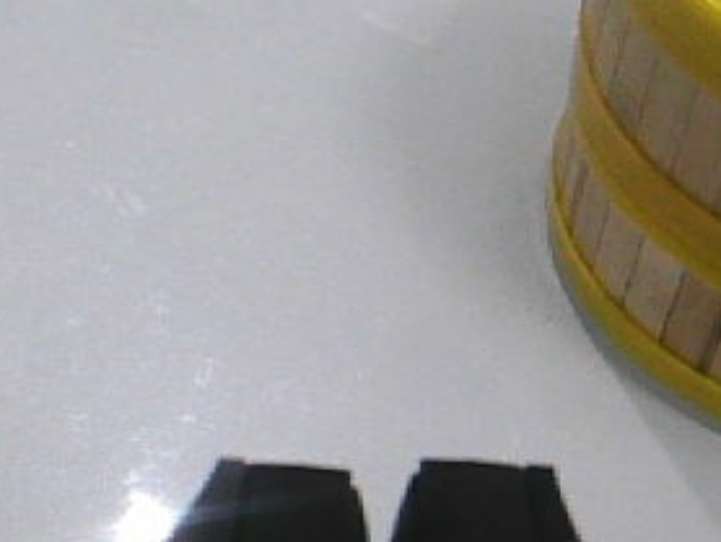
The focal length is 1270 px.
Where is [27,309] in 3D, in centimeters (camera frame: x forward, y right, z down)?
(42.2, -11.0, 1.3)

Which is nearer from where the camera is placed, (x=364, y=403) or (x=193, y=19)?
(x=364, y=403)

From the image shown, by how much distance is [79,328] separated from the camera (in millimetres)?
417

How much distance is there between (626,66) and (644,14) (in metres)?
0.021

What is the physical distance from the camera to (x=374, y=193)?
469 mm

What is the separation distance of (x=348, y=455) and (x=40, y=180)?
16.2 cm

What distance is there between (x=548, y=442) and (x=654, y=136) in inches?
3.96

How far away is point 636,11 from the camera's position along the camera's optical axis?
363 mm

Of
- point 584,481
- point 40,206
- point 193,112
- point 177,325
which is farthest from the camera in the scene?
point 193,112

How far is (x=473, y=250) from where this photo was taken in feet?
1.482

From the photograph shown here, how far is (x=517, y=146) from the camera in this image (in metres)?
0.490

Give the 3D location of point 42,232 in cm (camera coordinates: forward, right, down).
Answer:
(44.6, -11.1, -1.4)

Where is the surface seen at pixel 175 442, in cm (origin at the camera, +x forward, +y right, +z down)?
(39.0, -5.7, 5.2)

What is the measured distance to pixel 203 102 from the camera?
1.638 ft

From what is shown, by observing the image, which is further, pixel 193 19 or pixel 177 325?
pixel 193 19

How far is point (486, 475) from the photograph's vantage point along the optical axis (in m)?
0.110

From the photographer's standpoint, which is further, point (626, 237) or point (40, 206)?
point (40, 206)

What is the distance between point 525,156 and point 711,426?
13.5cm

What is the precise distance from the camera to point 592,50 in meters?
0.401

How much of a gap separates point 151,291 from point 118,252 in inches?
0.86

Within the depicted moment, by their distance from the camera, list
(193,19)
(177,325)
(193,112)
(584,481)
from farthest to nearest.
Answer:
(193,19) → (193,112) → (177,325) → (584,481)

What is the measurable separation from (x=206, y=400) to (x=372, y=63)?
18.2cm

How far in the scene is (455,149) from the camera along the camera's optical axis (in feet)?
1.599
